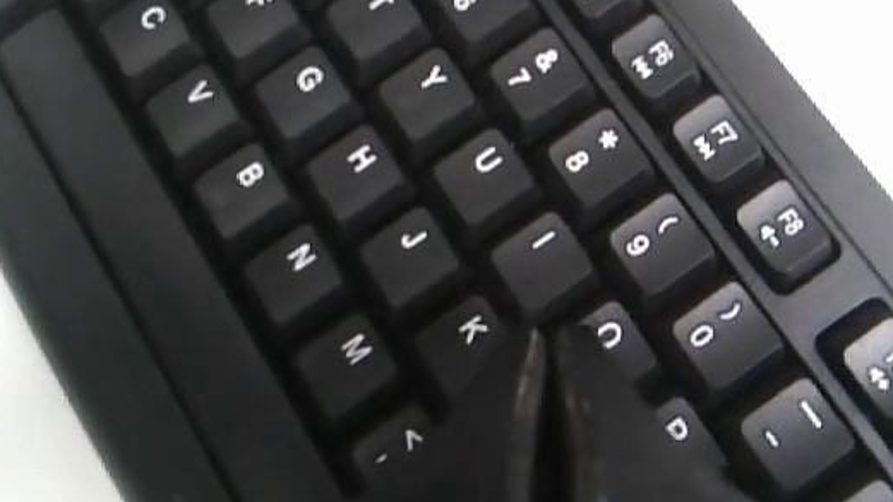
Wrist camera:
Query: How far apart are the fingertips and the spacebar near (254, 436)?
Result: approx. 5.8cm
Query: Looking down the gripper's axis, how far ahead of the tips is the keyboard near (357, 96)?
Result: approx. 5.5cm
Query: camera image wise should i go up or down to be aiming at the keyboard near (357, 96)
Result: up
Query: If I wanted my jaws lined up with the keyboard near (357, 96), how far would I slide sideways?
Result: left: 3.5cm
